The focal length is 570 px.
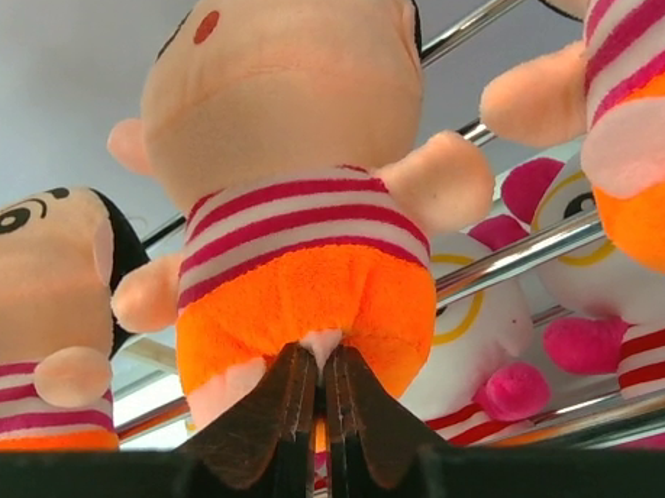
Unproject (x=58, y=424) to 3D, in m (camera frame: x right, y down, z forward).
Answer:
(-0.111, 0.071, 0.225)

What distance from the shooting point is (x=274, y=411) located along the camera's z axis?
0.305 ft

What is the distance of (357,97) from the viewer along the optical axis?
0.576 ft

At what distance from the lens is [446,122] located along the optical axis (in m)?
0.403

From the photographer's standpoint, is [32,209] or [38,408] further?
[32,209]

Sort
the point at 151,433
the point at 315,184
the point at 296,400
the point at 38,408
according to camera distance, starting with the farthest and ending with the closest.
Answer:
the point at 151,433 > the point at 38,408 > the point at 315,184 > the point at 296,400

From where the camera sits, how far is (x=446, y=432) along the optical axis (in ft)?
0.908

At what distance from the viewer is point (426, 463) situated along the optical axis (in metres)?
0.032

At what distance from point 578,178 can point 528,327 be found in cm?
7.6

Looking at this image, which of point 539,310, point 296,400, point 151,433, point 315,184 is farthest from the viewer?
point 539,310

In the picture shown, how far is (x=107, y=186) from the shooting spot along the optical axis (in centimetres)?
42.8

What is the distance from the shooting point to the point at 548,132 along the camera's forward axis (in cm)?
14.0

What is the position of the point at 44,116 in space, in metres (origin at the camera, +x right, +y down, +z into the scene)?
(-0.192, -0.088, 0.378)

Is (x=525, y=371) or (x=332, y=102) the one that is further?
(x=525, y=371)

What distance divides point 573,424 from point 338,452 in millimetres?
96

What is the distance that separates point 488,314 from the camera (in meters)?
0.278

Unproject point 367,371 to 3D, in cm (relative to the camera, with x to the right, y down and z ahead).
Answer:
(0.7, 2.5, 11.6)

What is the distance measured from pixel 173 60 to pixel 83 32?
0.606 ft

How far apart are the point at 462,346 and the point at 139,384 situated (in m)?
0.442

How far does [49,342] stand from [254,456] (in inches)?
7.90

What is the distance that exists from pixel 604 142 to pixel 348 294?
0.069m

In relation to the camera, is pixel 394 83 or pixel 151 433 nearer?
pixel 394 83

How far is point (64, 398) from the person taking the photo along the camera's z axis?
0.223m
